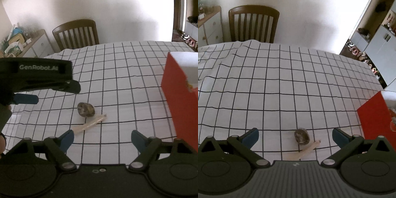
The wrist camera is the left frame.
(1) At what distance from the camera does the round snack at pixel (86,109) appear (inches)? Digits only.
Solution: 9.9
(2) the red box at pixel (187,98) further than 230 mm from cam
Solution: no
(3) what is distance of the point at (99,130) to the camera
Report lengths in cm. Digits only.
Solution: 24.3
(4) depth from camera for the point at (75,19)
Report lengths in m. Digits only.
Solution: 0.857
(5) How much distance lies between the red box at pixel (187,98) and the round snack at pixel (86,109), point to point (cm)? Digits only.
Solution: 20.0
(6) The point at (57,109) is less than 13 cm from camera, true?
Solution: no
